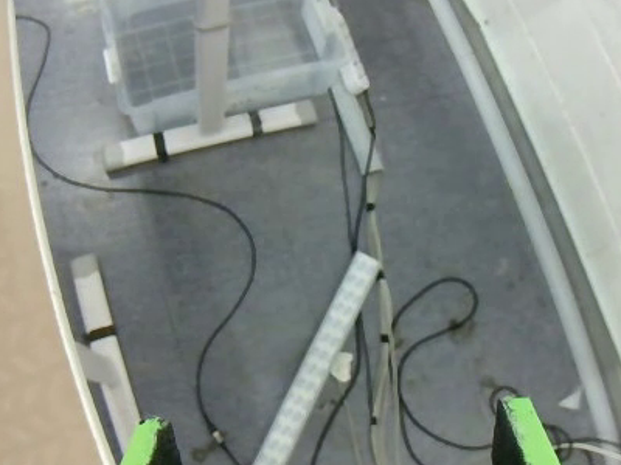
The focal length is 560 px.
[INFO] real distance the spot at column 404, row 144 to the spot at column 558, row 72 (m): 0.4
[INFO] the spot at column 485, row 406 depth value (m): 1.2
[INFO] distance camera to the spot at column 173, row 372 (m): 1.1
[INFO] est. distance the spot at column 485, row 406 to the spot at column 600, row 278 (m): 0.4
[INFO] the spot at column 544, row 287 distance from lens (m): 1.3
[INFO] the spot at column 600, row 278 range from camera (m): 1.2
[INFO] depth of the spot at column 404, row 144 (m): 1.4
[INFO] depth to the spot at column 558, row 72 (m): 1.2
